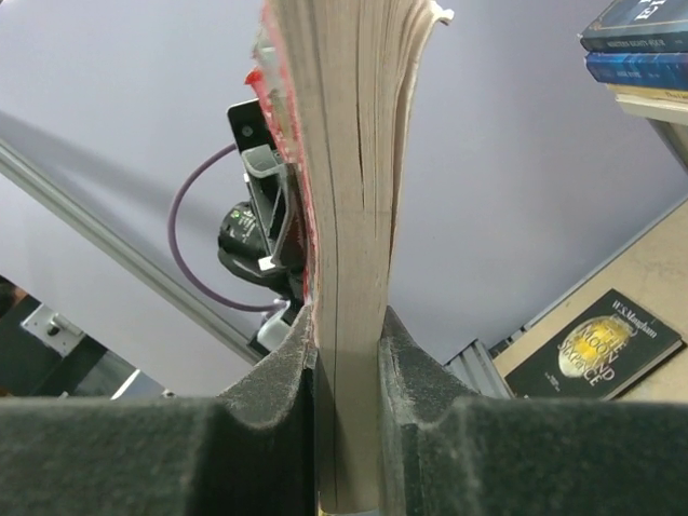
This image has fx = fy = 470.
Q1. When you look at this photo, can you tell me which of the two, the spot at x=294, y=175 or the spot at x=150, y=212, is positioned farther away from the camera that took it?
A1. spot at x=150, y=212

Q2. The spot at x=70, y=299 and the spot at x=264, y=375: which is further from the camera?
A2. spot at x=70, y=299

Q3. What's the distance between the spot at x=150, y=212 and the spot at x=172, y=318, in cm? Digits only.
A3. 32.0

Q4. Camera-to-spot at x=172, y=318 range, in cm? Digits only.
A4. 101.8

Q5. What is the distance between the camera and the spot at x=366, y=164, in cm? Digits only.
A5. 9.4

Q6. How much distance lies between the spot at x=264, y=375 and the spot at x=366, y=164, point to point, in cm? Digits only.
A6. 4.6

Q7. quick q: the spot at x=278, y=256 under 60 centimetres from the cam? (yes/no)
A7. yes

